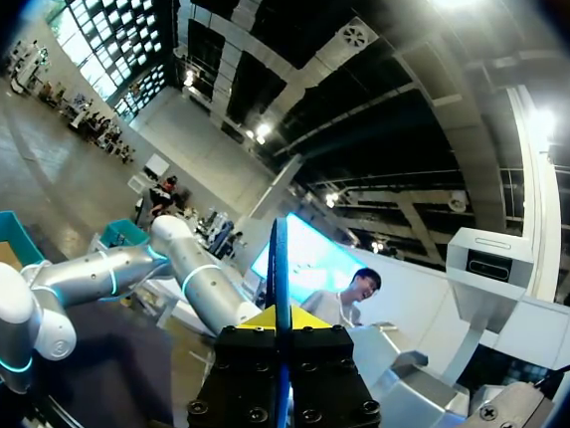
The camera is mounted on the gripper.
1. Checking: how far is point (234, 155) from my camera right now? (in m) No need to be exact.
7.34 meters
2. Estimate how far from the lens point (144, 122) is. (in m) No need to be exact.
6.05 meters
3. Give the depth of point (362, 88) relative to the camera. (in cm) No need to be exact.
345 centimeters
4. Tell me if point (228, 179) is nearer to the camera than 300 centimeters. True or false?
False
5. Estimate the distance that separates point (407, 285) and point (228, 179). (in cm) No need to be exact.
647 centimeters
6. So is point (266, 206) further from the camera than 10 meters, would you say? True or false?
False
